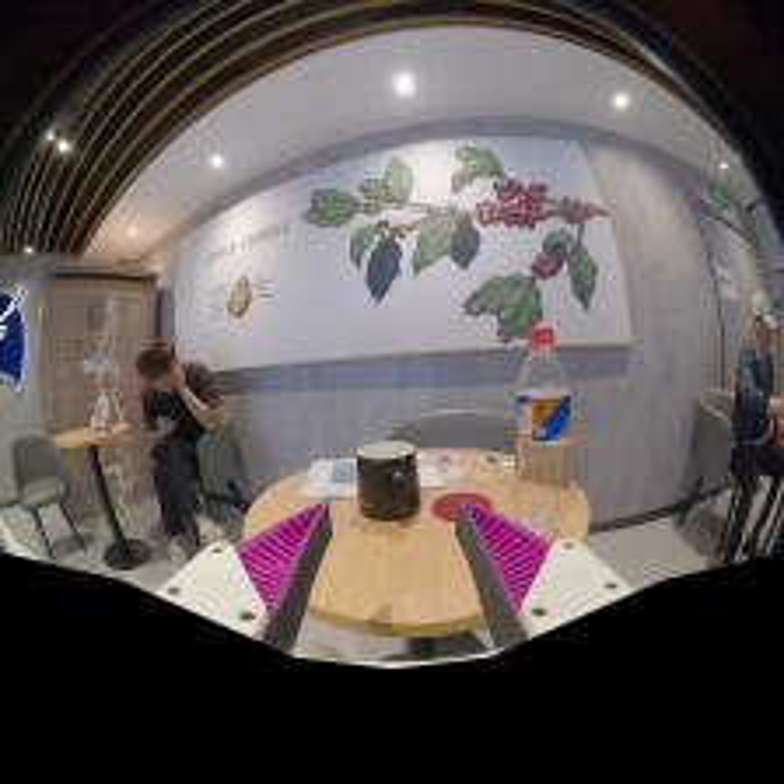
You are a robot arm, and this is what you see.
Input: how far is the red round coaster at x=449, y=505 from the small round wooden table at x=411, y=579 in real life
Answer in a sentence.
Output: The small round wooden table at x=411, y=579 and the red round coaster at x=449, y=505 are 17 cm apart.
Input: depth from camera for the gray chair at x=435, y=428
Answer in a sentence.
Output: The camera sees the gray chair at x=435, y=428 at a depth of 135 cm.
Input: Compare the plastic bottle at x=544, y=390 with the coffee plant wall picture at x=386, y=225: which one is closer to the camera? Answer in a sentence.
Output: Looking at the plastic bottle at x=544, y=390 and the coffee plant wall picture at x=386, y=225, the camera sits closer to the plastic bottle.
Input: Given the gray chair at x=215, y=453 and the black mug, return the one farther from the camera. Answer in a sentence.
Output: Comparing the gray chair at x=215, y=453 with the black mug, the object at greater depth is the gray chair.
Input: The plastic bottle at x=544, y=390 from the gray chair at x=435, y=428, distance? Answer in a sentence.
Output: Measured in 3D, the distance from the plastic bottle at x=544, y=390 to the gray chair at x=435, y=428 is 107 cm.
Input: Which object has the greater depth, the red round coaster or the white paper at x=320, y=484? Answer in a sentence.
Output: Of the two, the red round coaster and the white paper at x=320, y=484, the farther is the white paper.
